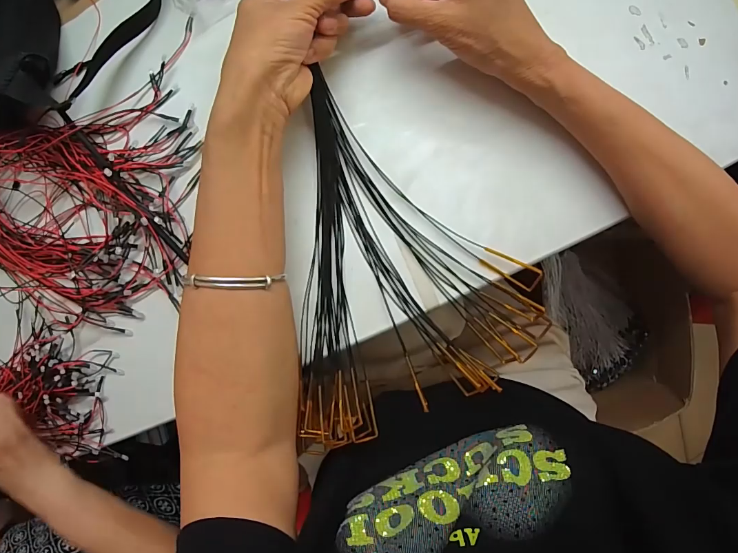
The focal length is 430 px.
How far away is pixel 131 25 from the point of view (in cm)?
27.2

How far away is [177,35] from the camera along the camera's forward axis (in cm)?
29.3

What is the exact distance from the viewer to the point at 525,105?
267mm

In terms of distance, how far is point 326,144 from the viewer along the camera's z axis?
0.903ft

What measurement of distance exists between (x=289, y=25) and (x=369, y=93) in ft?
0.274

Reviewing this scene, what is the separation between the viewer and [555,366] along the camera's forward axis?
0.470 metres

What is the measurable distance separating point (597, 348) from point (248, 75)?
3.245 feet

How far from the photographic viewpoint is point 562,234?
26.8cm

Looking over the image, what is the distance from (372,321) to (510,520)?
0.157m

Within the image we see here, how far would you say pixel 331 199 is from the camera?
0.916 ft

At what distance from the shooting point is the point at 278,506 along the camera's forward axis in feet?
0.739

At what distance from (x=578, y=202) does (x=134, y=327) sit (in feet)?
1.145

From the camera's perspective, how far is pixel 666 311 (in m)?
0.871

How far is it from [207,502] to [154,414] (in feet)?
0.424

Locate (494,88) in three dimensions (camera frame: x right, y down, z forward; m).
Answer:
(0.088, -0.134, 0.271)

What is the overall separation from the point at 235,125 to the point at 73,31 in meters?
0.303

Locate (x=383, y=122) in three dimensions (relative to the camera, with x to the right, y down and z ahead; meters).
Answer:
(0.010, -0.106, 0.279)

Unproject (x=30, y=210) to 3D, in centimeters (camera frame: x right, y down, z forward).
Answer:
(-32.9, -6.6, 31.1)
